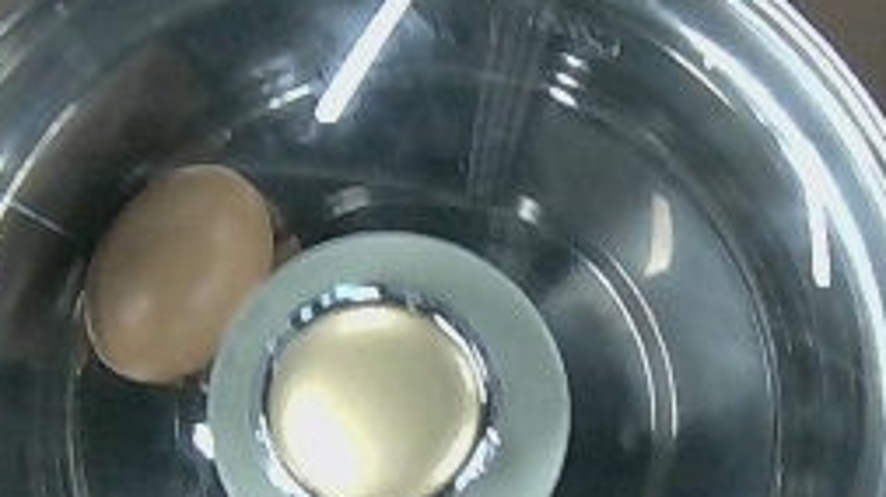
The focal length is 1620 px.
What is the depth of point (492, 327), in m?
0.304
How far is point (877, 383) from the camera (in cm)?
35.3
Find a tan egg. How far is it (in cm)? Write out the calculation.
Position in the image: (187, 250)
Edges: (112, 365), (238, 175)
Size in the image = sqrt((238 - 112)^2 + (365 - 175)^2) = 228 px
Actual size ≈ 5.8 cm
Distance from the camera = focal length * actual size / size in the image = 1620 * 5.8 / 228 = 41.2 cm
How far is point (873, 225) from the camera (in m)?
0.349
